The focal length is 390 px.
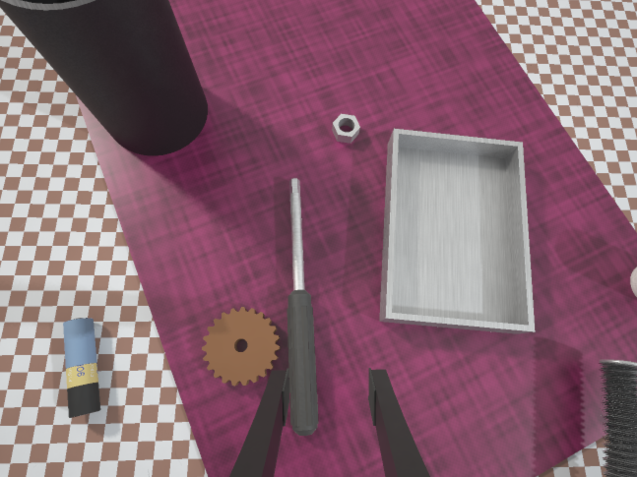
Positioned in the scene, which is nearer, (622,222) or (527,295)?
(527,295)

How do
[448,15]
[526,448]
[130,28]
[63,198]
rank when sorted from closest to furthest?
[130,28] < [526,448] < [63,198] < [448,15]

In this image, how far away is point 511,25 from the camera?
0.993ft

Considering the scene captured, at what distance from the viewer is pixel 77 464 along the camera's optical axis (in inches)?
7.99

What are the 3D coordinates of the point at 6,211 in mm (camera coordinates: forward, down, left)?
(244, -16, 192)

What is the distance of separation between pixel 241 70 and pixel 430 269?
190 mm

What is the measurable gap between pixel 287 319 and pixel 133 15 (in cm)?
16.2

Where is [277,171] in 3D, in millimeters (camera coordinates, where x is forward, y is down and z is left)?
(256, -44, 27)

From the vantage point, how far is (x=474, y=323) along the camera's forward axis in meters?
0.211

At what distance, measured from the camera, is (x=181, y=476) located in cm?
20.3

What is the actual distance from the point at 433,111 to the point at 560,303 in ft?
0.498

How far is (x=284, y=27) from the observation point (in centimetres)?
29.1

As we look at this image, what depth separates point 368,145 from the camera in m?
0.264

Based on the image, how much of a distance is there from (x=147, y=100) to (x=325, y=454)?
0.212 metres

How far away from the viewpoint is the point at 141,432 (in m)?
0.209

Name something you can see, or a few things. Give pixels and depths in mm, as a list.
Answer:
- bolt (624,440): 188 mm
- gear (228,352): 212 mm
- battery (81,367): 205 mm
- tray (456,234): 243 mm
- nut (347,122): 264 mm
- mug (114,56): 178 mm

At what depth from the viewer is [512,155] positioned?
0.252 meters

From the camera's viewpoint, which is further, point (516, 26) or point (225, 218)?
point (516, 26)
